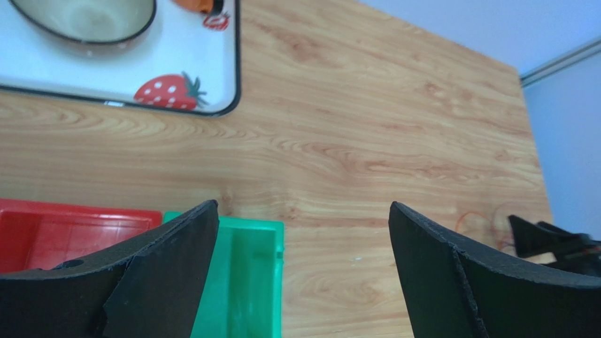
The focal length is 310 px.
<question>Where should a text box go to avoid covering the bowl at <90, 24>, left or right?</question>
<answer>right</answer>
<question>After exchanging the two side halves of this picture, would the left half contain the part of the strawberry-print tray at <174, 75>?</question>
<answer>no</answer>
